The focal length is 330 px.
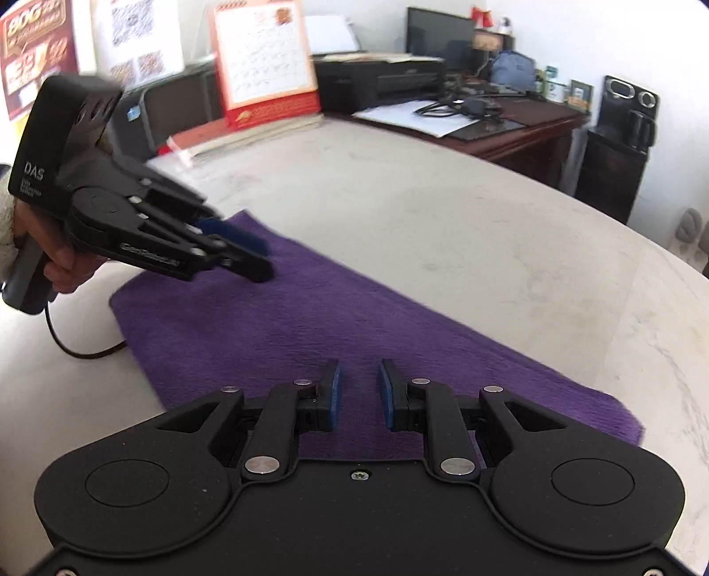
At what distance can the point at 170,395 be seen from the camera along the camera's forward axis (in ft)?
0.496

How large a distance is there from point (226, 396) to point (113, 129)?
689 mm

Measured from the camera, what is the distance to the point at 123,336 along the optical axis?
197 millimetres

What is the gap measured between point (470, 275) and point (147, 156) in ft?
2.205

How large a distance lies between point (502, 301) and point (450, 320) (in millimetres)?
54

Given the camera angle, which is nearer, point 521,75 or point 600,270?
point 600,270

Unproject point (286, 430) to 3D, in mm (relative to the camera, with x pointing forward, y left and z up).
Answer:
(69, 17, -31)

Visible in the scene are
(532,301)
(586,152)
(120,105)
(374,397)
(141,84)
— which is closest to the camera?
(374,397)

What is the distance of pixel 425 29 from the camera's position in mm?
1003

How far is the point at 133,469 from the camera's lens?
0.046 metres

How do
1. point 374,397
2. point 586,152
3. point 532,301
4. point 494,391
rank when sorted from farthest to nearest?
point 586,152, point 532,301, point 374,397, point 494,391

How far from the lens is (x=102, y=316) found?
8.72 inches

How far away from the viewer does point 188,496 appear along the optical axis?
0.044 m

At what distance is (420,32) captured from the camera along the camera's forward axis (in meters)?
1.001

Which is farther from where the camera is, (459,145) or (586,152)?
(586,152)

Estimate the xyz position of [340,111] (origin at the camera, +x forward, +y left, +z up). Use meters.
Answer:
(0.747, 0.049, 0.455)

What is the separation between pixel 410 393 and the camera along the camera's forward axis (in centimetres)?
10.0

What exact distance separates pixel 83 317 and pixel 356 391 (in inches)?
10.29

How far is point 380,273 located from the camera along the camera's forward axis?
243mm

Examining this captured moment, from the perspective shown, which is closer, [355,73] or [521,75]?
[355,73]

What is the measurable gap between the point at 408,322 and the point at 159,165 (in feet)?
1.938

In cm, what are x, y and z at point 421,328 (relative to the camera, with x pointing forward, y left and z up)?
(17.8, -3.4, -2.0)

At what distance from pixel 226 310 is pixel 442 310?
143 mm
